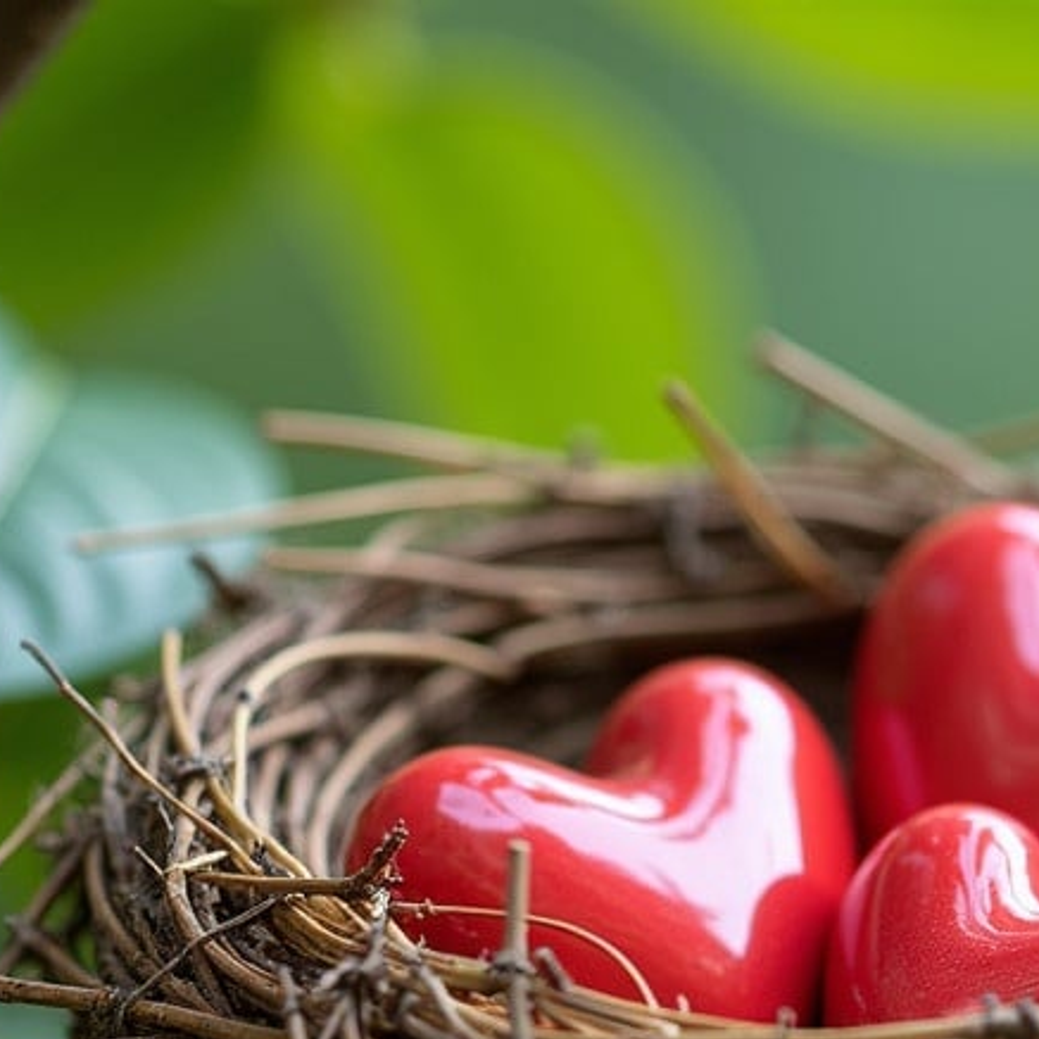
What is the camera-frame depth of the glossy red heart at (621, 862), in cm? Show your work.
Edges: (346, 846), (858, 849)
Physical size across the line of sight ≈ 3.8 cm
Size in pixels = sqrt((858 - 346)^2 + (849 - 846)^2) = 512 px
Focal length ≈ 6830 px
Distance = focal length * physical size / size in pixels = 6830 * 3.8 / 512 = 50.7 cm
